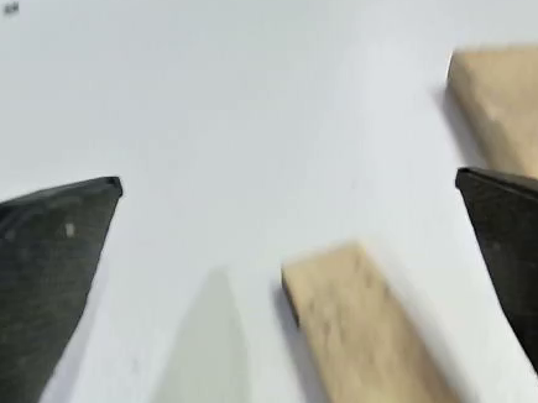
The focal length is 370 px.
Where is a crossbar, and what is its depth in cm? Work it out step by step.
Location: (376, 347)
Opposite edges: (322, 381), (424, 338)
Span in the image = sqrt((424 - 322)^2 + (381 - 338)^2) = 111 px
Physical span ≈ 3.0 cm
Depth = focal length * physical span / span in the image = 370 * 3.0 / 111 = 10.0 cm
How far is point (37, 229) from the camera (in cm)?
6.5
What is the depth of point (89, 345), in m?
0.122
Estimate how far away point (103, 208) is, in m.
0.088
